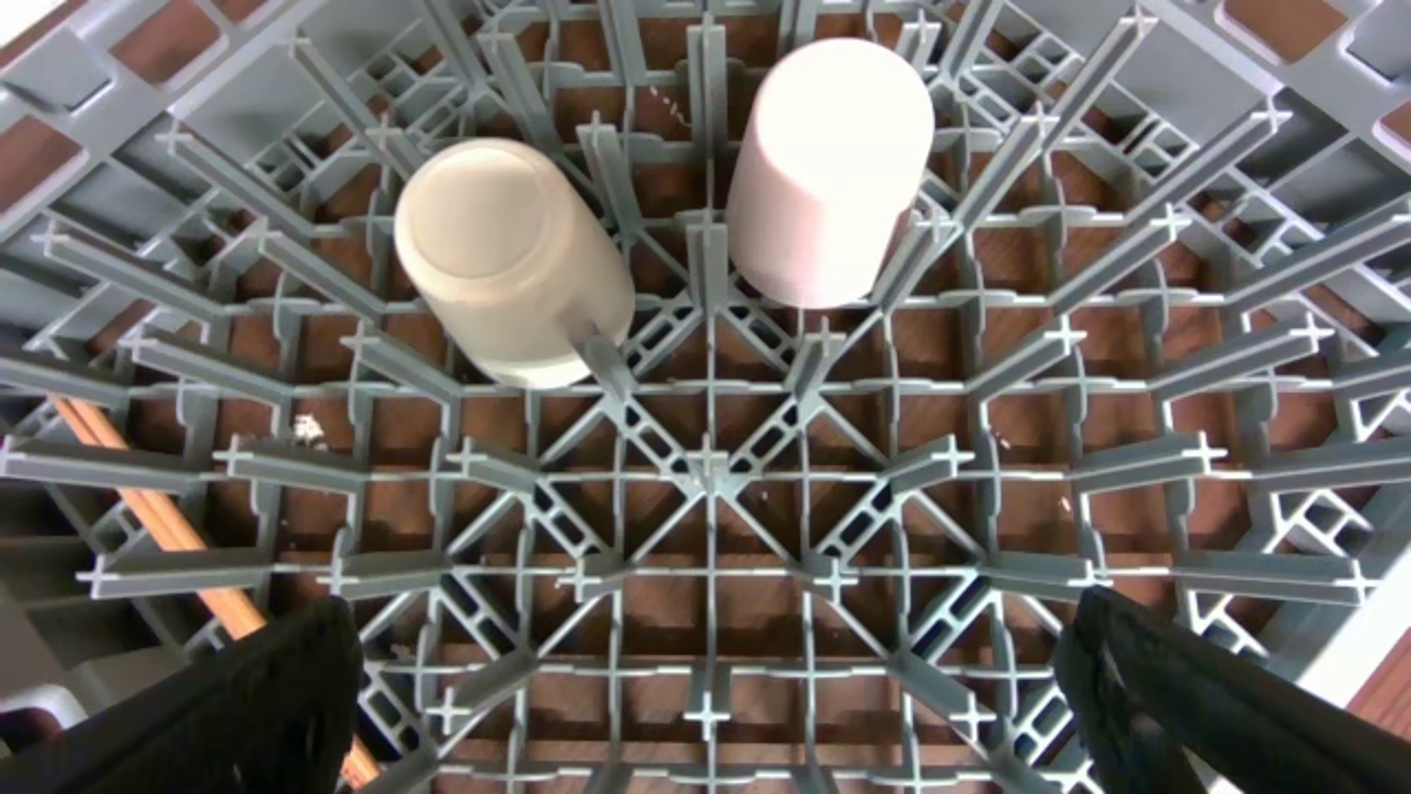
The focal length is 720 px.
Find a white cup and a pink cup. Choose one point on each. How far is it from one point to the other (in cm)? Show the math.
White cup: pixel (512, 261), depth ≈ 21.8 cm
Pink cup: pixel (827, 164), depth ≈ 22.0 cm
Offset across the image ≈ 10.1 cm
Depth offset = 22.0 - 21.8 = 0.2 cm
Total distance = √(offset across the image² + depth offset²) = √(10.1² + 0.2²) = 10.1 cm
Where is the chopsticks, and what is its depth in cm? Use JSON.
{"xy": [164, 519], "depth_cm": 29.0}
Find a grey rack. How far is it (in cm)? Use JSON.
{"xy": [706, 462], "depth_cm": 27.0}
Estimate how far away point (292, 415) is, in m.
0.318
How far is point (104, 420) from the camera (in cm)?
30.5
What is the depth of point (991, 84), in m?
0.329
